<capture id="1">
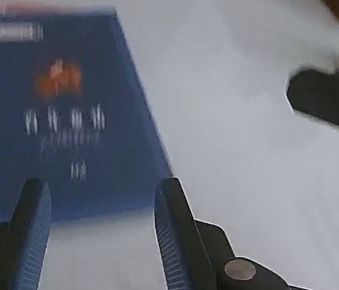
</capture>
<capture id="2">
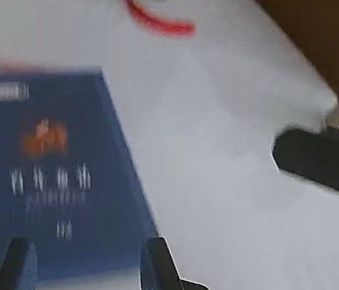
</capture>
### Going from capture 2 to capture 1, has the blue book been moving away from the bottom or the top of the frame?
the bottom

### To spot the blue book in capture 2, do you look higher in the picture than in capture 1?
no

